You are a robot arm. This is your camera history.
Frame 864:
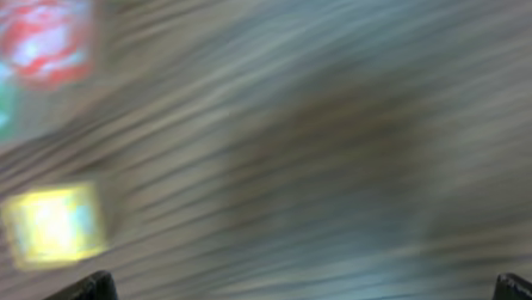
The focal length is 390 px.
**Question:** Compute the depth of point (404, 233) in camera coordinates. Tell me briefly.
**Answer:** Somewhere near 16.2 cm.

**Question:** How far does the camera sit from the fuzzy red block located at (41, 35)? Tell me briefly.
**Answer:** Maybe 14.6 cm.

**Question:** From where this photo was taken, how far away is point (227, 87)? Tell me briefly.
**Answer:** Point (227, 87) sits about 16.7 cm away.

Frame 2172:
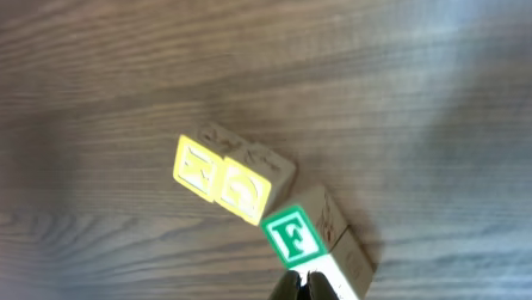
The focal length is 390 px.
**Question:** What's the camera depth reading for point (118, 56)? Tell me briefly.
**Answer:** Approximately 26.9 cm.

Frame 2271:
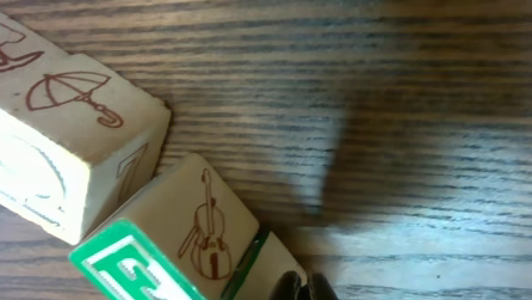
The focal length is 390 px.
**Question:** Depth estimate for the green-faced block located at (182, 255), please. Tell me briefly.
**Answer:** It's about 8.9 cm away.

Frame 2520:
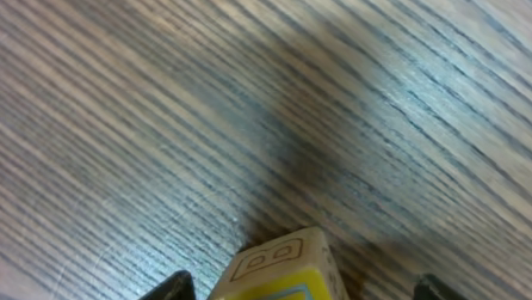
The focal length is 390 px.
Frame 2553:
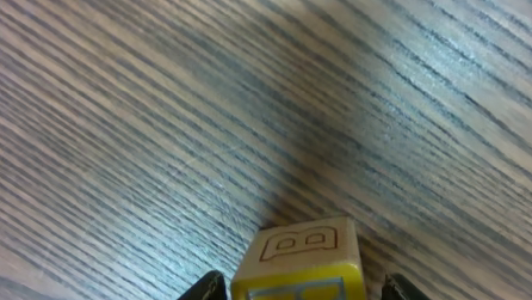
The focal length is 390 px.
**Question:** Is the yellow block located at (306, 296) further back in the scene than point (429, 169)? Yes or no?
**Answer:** No.

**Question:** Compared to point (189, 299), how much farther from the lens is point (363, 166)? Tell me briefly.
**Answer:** Point (363, 166) is 2.9 cm farther back.

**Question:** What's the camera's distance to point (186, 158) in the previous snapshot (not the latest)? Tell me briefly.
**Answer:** Roughly 11.9 cm.

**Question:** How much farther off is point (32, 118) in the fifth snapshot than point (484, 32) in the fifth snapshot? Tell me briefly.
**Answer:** Just about 2.6 cm.

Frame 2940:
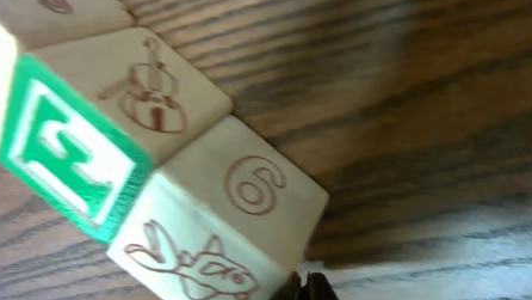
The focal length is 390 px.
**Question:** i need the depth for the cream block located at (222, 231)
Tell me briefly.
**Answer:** It's roughly 6.7 cm from the lens.

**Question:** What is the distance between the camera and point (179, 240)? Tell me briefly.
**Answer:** It's roughly 7.0 cm from the lens.

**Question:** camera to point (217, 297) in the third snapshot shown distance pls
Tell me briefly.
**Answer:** It's about 9.0 cm away.

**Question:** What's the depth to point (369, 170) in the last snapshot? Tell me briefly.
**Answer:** It's roughly 8.7 cm from the lens.

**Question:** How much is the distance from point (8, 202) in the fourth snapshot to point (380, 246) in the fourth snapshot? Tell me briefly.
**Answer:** Roughly 11.8 cm.

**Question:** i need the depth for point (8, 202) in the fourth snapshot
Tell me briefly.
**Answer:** Its depth is about 13.1 cm.

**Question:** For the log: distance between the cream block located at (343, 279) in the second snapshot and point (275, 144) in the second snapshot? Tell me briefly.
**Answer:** 8.2 cm or so.

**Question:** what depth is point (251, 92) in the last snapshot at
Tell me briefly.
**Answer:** The depth is 9.0 cm.

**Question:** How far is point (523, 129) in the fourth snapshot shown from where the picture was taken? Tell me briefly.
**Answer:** Depth: 10.3 cm.

